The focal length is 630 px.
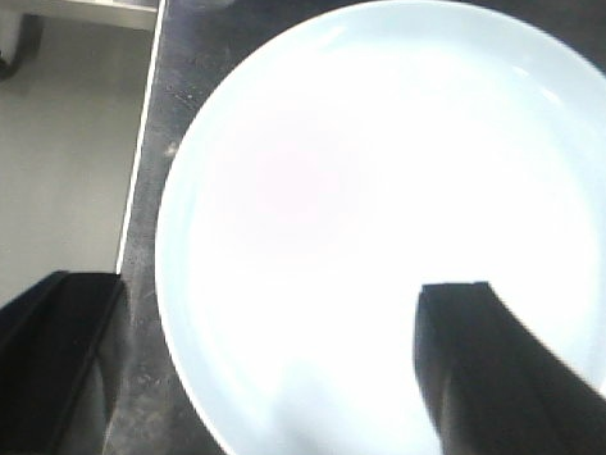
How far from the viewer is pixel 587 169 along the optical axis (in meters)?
0.242

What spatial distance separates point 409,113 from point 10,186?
97.2 cm

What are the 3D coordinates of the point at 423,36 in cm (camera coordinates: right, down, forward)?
(4.5, -7.2, 23.9)

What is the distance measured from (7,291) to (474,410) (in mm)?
1068

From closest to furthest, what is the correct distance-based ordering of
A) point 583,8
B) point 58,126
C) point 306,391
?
point 306,391 < point 583,8 < point 58,126

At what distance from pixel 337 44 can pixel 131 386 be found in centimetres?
14.6

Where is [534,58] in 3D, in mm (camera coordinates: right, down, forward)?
(87, -64, 242)

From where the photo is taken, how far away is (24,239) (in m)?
1.042

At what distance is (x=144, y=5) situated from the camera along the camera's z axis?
0.653 meters

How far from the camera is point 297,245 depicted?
231mm

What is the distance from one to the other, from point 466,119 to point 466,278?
59 mm

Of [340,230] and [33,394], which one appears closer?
[33,394]

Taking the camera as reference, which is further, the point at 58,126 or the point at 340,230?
the point at 58,126

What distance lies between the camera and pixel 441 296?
11.0 cm

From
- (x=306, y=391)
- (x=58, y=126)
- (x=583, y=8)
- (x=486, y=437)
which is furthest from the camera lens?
(x=58, y=126)

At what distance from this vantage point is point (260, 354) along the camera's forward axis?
0.736 ft

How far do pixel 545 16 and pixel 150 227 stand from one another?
6.90 inches

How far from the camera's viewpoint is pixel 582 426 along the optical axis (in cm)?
8.2

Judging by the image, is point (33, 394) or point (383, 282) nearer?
point (33, 394)

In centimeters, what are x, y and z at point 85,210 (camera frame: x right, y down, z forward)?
(-36.5, -2.7, 105.5)

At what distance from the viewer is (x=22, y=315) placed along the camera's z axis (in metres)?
0.093

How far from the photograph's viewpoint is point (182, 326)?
22.0 centimetres

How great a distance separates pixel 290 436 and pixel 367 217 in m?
0.079
